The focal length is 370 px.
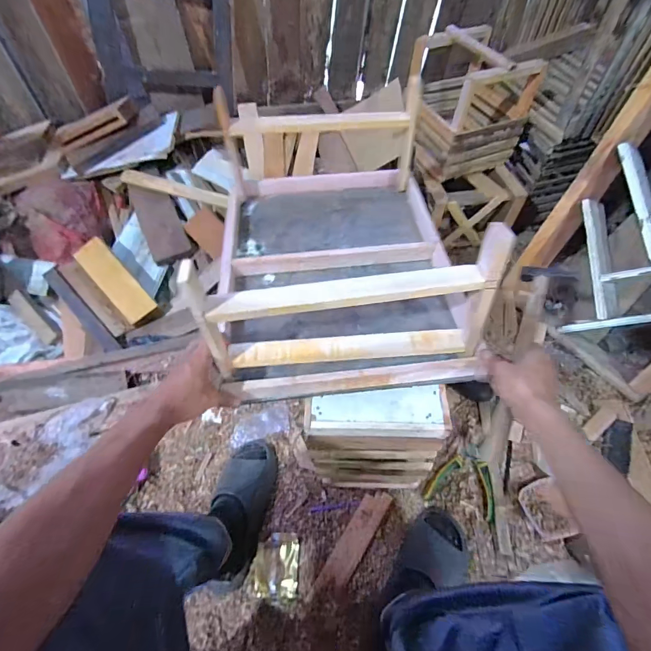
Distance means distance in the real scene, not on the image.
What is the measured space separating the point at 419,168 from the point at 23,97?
1137 millimetres

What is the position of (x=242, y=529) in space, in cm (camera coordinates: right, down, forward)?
(-15.3, 37.4, 68.8)

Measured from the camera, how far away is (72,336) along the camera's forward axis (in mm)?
947

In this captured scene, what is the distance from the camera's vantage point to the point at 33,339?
93.7cm

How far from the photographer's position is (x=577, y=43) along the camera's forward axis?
3.548 ft

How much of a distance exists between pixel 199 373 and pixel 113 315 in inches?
25.88

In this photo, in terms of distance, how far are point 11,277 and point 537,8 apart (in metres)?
1.56

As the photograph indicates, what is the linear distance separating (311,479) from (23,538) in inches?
21.99

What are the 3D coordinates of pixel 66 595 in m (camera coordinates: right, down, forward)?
(-0.180, 0.187, 0.260)

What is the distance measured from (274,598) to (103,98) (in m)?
1.34

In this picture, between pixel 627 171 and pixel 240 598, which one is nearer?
pixel 240 598

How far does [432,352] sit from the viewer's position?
1.677 feet

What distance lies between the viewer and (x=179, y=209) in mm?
1064

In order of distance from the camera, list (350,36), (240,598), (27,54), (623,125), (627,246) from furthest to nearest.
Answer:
(350,36) > (27,54) > (627,246) > (623,125) > (240,598)

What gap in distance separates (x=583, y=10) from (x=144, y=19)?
1.20 metres

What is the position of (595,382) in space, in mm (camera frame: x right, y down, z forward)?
(603, 126, 836)

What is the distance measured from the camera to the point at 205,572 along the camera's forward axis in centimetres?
53.5

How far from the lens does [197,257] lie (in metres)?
1.05

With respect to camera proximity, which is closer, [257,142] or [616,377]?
[616,377]

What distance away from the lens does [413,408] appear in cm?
51.7

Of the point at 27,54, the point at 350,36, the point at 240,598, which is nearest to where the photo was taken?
the point at 240,598

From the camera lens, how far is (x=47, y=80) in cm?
105.7

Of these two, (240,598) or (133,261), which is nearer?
(240,598)
